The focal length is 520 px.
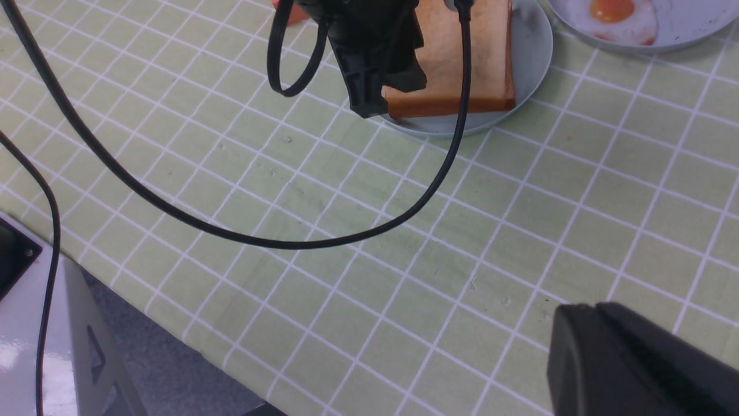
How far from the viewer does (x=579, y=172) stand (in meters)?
0.436

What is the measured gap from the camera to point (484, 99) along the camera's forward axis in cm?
44.0

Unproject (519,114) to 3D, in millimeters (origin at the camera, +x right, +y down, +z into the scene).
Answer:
(124, -92, 470)

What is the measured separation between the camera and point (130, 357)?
1.214 metres

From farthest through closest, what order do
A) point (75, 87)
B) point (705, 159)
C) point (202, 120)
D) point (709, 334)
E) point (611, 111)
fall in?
1. point (75, 87)
2. point (202, 120)
3. point (611, 111)
4. point (705, 159)
5. point (709, 334)

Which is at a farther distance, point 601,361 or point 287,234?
point 287,234

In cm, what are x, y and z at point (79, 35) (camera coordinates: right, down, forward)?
(-36.5, -22.1, 63.9)

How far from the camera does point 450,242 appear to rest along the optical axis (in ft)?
1.429

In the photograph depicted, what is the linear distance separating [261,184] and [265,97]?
101 millimetres

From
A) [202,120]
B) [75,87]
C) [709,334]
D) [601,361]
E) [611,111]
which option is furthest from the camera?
[75,87]

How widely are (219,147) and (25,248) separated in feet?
0.699

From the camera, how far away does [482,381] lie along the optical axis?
1.273 ft

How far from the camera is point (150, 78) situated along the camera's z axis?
58.4 centimetres

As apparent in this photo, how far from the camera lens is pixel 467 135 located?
472 mm

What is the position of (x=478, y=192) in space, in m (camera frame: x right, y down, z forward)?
(0.084, -0.021, 0.448)

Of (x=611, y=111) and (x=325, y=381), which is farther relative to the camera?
(x=611, y=111)

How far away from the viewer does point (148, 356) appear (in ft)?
3.965

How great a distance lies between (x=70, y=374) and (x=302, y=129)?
1.014 feet

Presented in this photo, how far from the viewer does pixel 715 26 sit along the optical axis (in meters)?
0.452

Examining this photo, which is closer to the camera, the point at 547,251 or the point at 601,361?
the point at 601,361

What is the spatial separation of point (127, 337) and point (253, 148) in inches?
36.47

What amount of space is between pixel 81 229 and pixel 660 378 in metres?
0.553

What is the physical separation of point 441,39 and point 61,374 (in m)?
0.456
